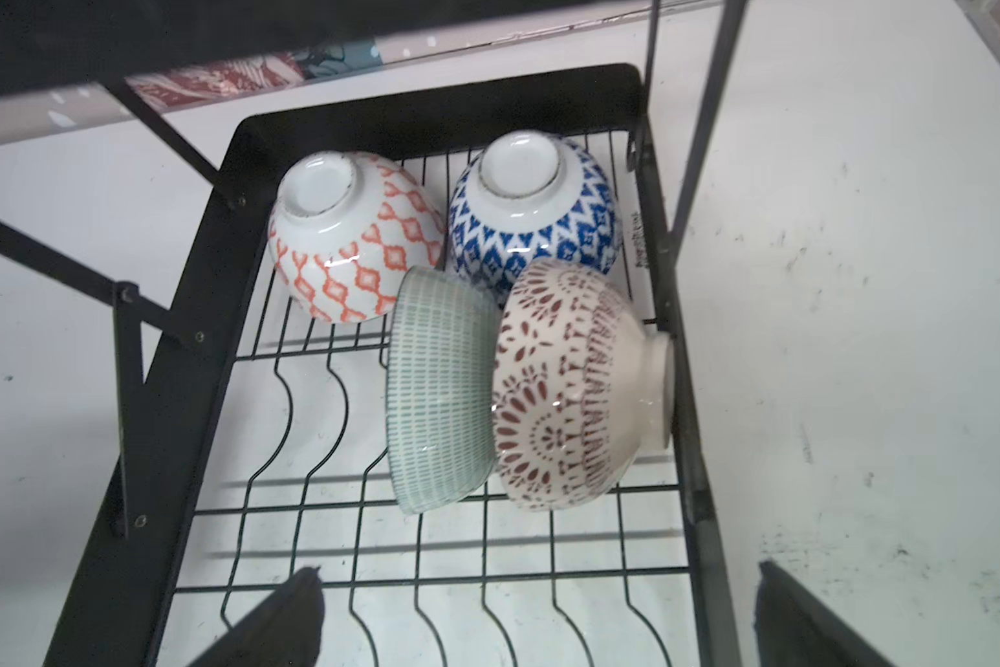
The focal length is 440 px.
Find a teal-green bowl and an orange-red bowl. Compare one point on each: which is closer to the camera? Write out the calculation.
Teal-green bowl: at (435, 394), depth ≈ 17.0 cm
Orange-red bowl: at (352, 239), depth ≈ 25.4 cm
Depths: 17.0 < 25.4
Closer: teal-green bowl
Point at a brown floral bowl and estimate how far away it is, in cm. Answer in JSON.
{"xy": [567, 387], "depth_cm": 16.2}
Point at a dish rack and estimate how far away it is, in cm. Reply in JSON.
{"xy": [191, 361], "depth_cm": 25.3}
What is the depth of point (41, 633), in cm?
26.2
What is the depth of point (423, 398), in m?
0.168
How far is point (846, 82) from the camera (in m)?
0.343
